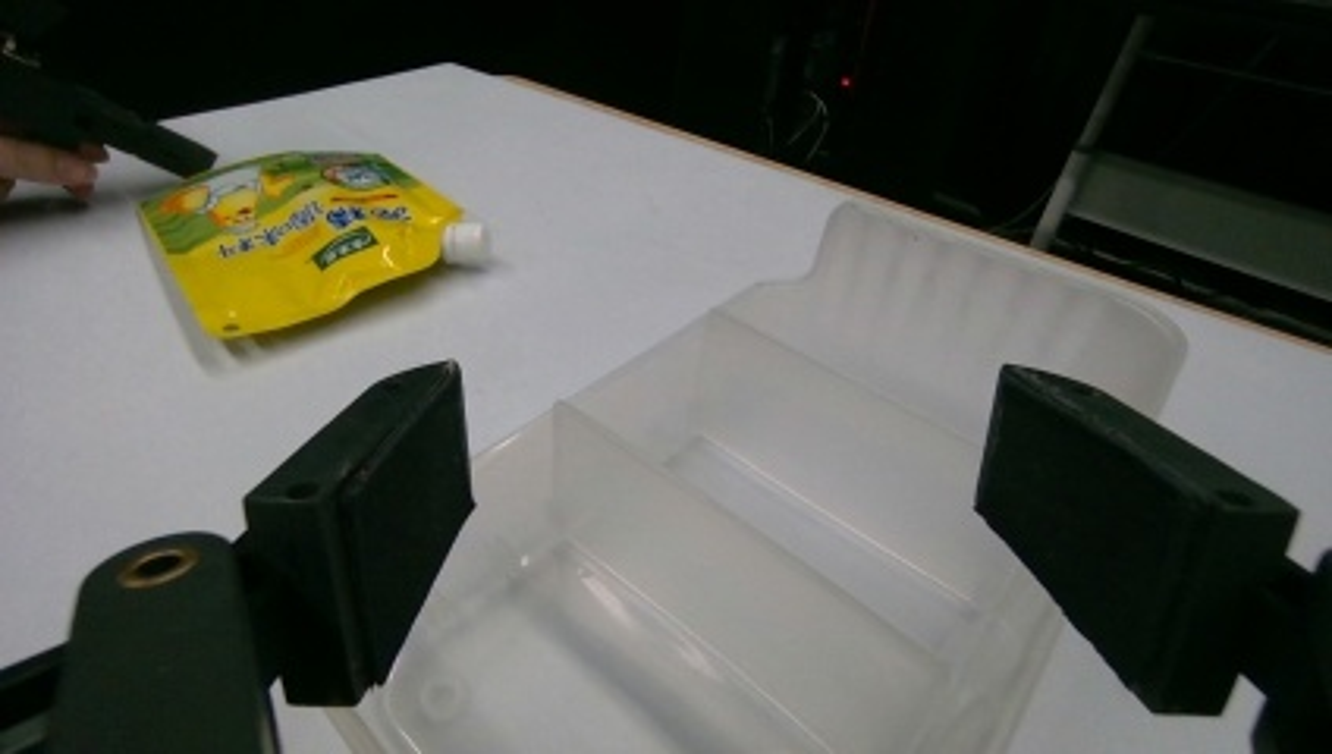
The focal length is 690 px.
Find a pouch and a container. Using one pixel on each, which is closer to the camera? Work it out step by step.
Pouch: at (296, 237), depth ≈ 36.2 cm
Container: at (878, 472), depth ≈ 22.9 cm
Comparison: 22.9 < 36.2
Closer: container
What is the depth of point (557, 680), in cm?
20.0
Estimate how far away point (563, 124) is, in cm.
56.9
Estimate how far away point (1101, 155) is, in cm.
139.2
